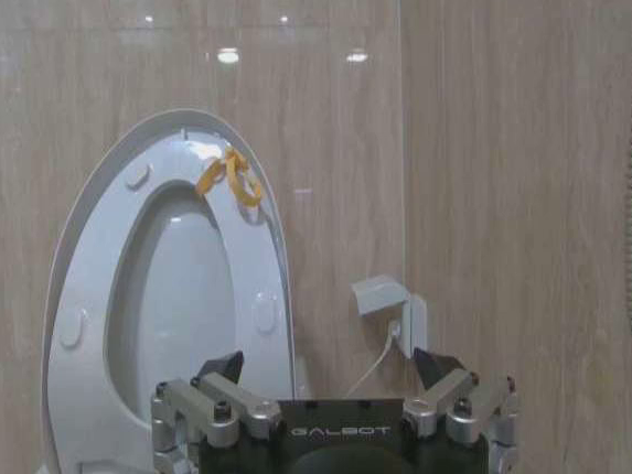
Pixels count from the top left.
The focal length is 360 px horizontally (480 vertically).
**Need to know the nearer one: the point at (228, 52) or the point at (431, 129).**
point at (431, 129)

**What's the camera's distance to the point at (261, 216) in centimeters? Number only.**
58.5

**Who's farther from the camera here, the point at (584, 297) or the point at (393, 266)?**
point at (393, 266)

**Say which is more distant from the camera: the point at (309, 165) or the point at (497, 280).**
point at (309, 165)

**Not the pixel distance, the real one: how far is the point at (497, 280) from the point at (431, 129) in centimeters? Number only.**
31.3

